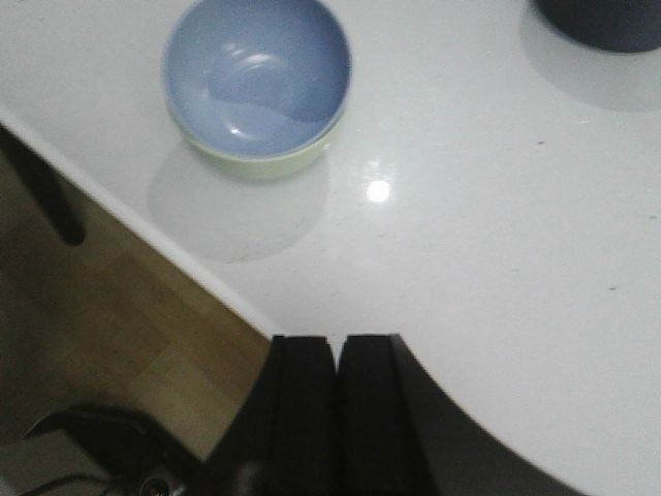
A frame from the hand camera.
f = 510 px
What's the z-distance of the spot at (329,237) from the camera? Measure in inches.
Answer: Looks like 15.4 inches.
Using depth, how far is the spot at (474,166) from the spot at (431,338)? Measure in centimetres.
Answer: roughly 15.6 centimetres
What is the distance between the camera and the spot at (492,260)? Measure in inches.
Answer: Maybe 15.3 inches.
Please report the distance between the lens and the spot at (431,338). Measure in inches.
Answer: It's 14.1 inches away.
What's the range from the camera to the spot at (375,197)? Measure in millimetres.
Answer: I'd estimate 409 millimetres.
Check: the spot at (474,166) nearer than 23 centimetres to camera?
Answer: No.
